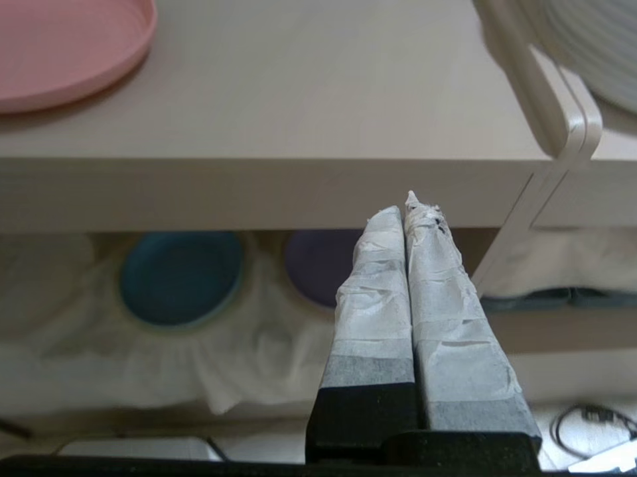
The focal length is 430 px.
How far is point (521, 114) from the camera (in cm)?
34.8
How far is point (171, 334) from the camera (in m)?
0.637
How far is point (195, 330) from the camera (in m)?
0.639
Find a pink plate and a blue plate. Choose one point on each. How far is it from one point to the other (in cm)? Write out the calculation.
Pink plate: pixel (34, 52), depth ≈ 32.8 cm
Blue plate: pixel (182, 270), depth ≈ 69.1 cm
Gap across the image ≈ 20.1 cm
Depth gap = 69.1 − 32.8 = 36.3 cm
Total distance = √(gap across the image² + depth gap²) = √(20.1² + 36.3²) = 41.5 cm
